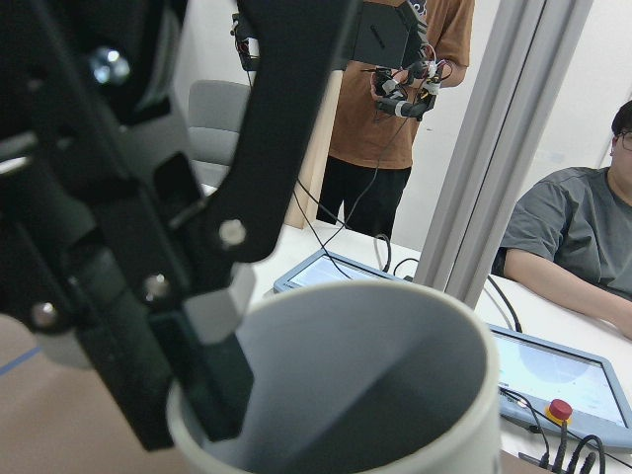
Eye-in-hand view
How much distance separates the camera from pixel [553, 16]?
33.1 cm

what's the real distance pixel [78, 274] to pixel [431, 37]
150.3 cm

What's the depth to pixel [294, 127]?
8.1 cm

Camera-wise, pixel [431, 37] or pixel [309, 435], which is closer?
pixel [309, 435]

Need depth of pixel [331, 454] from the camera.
16.5 cm

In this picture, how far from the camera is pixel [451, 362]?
14.3 cm

